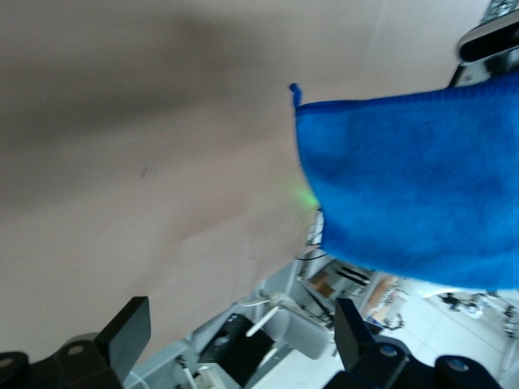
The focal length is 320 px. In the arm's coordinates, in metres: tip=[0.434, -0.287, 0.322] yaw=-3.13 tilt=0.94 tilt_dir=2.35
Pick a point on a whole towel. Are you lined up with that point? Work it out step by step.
Whole towel: at (411, 173)
Going straight down, the gripper lands at: (46, 116)
Gap right in the image ≈ 0.156 m
Gap up in the image ≈ 0.017 m (measured in the arm's xy plane; from this camera angle, the point appears below the landing spot)
Image right, in the arm's axes = (cos(yaw), sin(yaw)) = (cos(-3.13), sin(-3.13)) = (-1.000, -0.012)
Image up, in the arm's axes = (-sin(yaw), cos(yaw)) = (0.012, -1.000)
Move = gap right × image right + gap up × image up = 0.156 × (-1.000, -0.012) + 0.017 × (0.012, -1.000) = (-0.156, -0.019) m
New position = tip + move = (0.434, -0.287) + (-0.156, -0.019) = (0.278, -0.306) m
Distance to move = √((-0.156)² + (-0.019)²) = 0.157 m
Lined up (within 0.02 m)? 0.157 ≥ 0.02, so no
